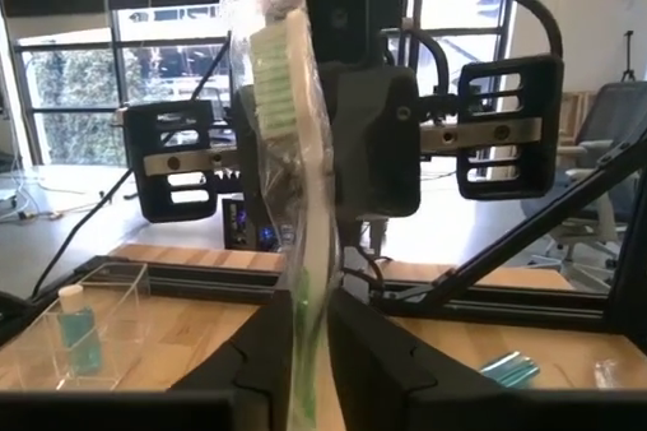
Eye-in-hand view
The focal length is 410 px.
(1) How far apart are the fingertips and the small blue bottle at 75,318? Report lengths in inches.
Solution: 14.1 in
